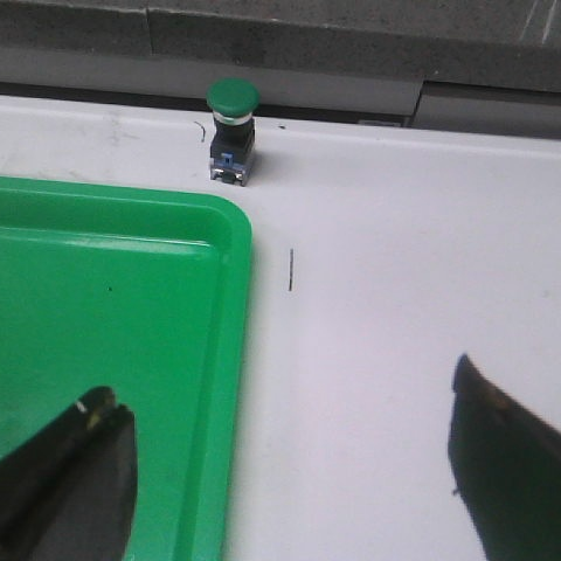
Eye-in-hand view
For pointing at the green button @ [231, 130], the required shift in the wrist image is up.
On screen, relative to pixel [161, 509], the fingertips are higher.
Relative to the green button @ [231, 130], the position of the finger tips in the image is lower.
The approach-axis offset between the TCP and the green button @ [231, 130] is 13.2 inches.
